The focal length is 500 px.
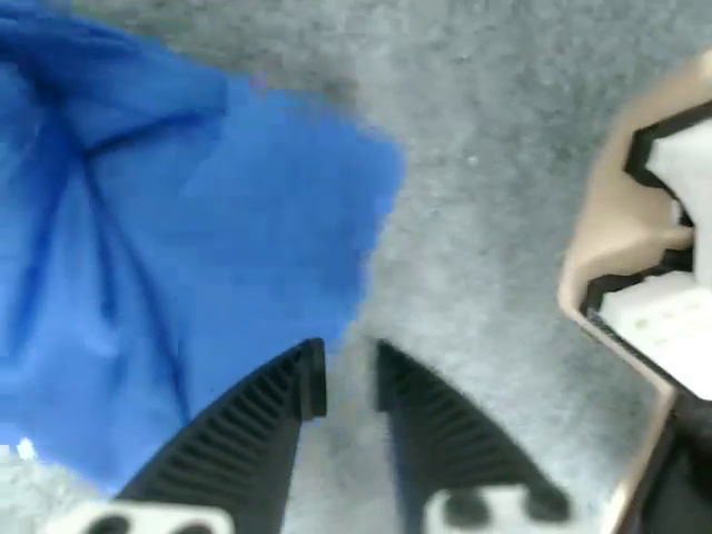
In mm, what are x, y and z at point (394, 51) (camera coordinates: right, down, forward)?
(12, -68, 158)

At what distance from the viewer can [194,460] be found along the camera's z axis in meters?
0.09

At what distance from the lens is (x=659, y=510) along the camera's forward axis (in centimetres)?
22.4

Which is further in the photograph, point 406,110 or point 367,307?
point 367,307

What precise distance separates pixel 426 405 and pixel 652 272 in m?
0.13

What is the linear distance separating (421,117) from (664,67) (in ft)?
0.25

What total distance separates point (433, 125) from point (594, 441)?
15.2cm

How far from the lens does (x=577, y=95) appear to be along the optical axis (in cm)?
16.1

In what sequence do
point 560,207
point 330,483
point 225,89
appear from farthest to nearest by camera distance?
point 330,483 → point 560,207 → point 225,89

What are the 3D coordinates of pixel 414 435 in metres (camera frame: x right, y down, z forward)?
(0.011, 0.031, 0.094)

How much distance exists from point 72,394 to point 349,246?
10.8 cm

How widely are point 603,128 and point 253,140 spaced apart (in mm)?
114

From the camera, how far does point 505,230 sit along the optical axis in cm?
18.1

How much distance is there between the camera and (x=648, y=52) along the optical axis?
0.510ft

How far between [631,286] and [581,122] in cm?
6.4

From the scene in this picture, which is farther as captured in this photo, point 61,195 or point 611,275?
point 611,275

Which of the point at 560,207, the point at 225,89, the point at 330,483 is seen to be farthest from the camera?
the point at 330,483

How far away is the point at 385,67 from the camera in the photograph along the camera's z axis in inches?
6.30

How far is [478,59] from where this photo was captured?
158mm

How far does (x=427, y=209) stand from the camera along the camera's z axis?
178 mm

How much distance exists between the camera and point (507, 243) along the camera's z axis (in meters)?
0.18

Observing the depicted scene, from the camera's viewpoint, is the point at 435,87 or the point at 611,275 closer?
the point at 435,87

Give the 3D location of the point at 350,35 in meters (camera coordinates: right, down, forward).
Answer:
(-0.001, -0.072, 0.156)
